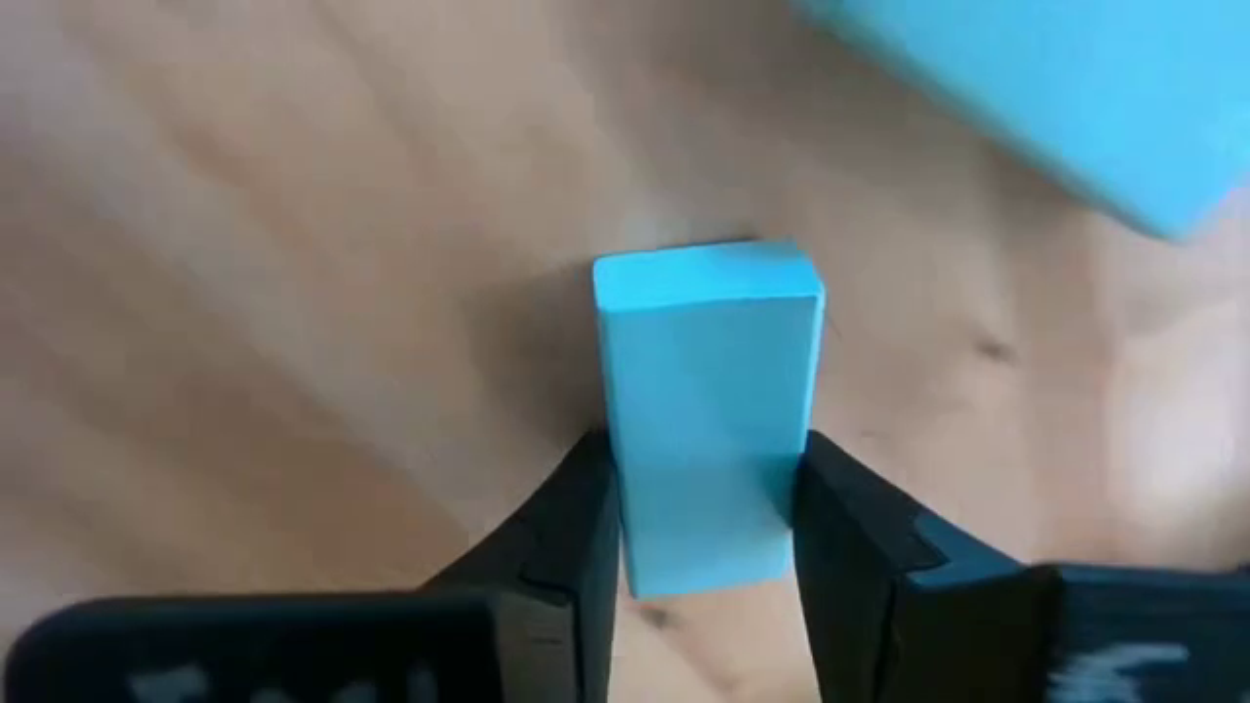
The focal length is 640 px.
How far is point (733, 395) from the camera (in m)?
0.085
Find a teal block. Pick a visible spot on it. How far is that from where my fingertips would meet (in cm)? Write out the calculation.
Where the fingertips would meet: pixel (700, 462), depth ≈ 10.9 cm
Teal block: pixel (709, 309), depth ≈ 7.9 cm
Forward = object depth - fingertip depth = 7.9 - 10.9 = -3.0 cm
Right of the fingertips ≈ -0.2 cm
Down from the fingertips ≈ -2.4 cm
Straight-line distance = √(forward² + right² + down²) = √((-3.0)² + (-0.2)² + (-2.4)²) = 3.8 cm
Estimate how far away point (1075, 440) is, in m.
0.136
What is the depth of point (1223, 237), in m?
0.109
